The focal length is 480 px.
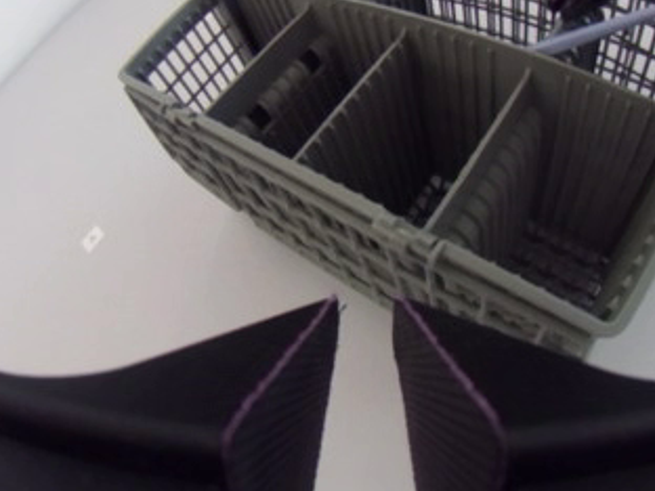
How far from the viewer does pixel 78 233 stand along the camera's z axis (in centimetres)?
32.6

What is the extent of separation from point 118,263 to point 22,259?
0.116 metres

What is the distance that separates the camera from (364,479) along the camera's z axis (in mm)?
204

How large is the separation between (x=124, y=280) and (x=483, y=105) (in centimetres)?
24.2

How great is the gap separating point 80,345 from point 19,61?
457 millimetres

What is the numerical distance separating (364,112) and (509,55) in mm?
57

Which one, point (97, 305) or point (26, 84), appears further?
point (26, 84)

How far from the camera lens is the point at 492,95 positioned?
0.540 feet

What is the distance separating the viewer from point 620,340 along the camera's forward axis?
0.635ft

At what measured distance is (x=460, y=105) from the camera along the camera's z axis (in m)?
0.180

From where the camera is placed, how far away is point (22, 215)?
1.183 feet

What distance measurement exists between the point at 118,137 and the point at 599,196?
34.9 centimetres

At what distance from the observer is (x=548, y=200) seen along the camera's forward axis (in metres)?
0.190

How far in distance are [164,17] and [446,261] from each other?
0.435 metres

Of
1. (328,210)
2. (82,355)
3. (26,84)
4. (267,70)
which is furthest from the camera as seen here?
(26,84)

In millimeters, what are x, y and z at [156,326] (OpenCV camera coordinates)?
(-103, 50, 272)

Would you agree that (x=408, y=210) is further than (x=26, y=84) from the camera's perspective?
No

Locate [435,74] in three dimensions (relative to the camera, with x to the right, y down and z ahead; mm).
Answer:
(42, -67, 174)

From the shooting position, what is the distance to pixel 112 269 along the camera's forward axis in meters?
0.301

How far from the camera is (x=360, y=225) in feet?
0.440

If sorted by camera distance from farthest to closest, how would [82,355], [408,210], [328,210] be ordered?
1. [82,355]
2. [408,210]
3. [328,210]

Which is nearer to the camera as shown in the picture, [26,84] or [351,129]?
[351,129]

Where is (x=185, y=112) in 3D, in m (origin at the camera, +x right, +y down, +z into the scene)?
(-0.053, -0.048, 0.166)
